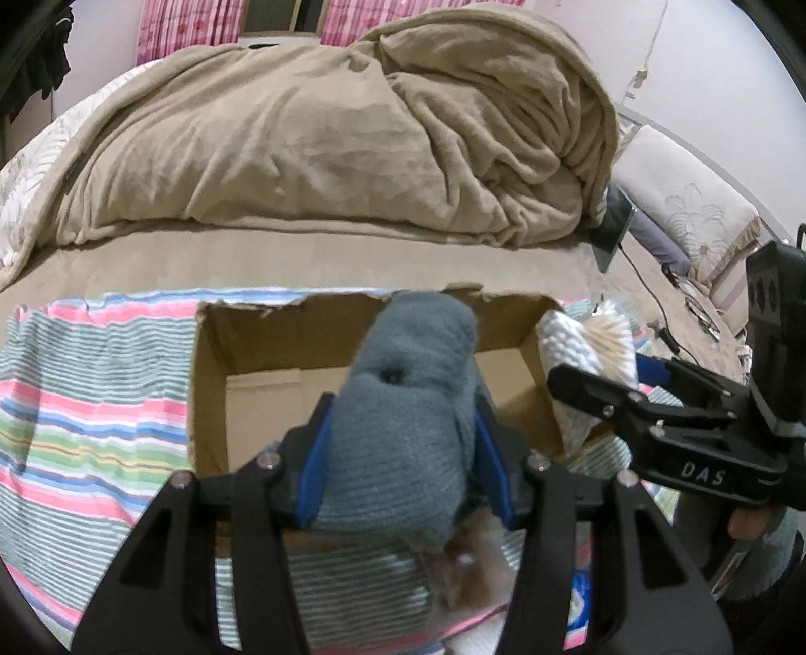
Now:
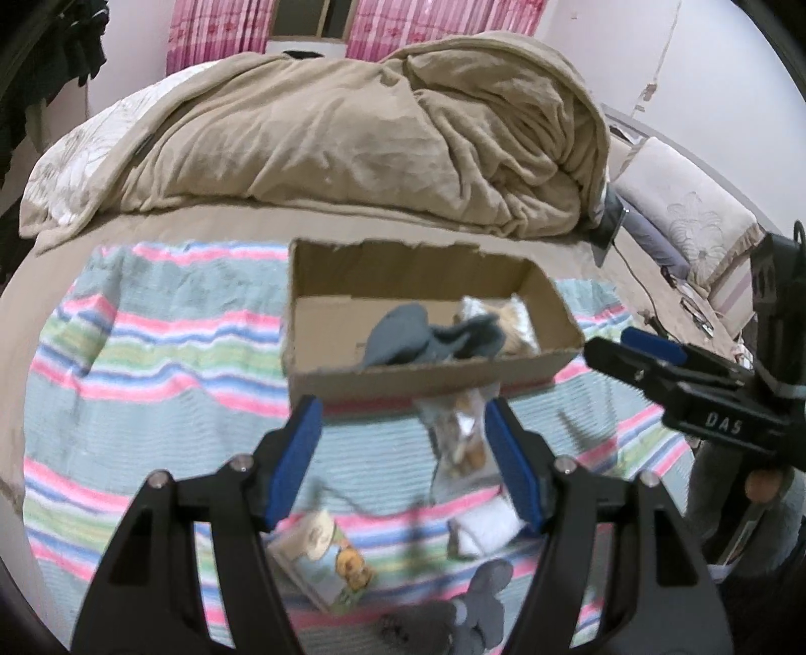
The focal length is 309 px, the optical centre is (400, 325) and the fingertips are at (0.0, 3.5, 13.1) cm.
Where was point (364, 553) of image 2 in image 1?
out of view
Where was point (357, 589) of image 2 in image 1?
out of view
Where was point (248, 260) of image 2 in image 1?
[169, 319]
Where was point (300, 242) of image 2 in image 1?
[211, 310]
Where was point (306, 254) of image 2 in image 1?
[223, 323]
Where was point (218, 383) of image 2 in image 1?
[142, 501]
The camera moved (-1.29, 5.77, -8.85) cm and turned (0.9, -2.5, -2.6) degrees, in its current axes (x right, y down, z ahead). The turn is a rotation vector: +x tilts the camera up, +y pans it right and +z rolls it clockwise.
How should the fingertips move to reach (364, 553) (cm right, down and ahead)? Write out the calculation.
Match in image 1: out of view, so can't triangulate
Estimated depth ≈ 17.5 cm
Right of the camera ≈ -2.5 cm
Down from the camera ≈ 16.2 cm
Offset = (right, down, depth) − fingertips = (-2.5, 16.2, 17.5) − (0.0, 3.5, 13.1) = (-2.5, 12.7, 4.4) cm
Is that point where the fingertips would close? no
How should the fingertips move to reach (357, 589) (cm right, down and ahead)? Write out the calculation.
Match in image 1: out of view, so can't triangulate
Estimated depth ≈ 13.8 cm
Right of the camera ≈ -2.6 cm
Down from the camera ≈ 16.3 cm
Offset = (right, down, depth) − fingertips = (-2.6, 16.3, 13.8) − (0.0, 3.5, 13.1) = (-2.6, 12.8, 0.7) cm
Is that point where the fingertips would close? no
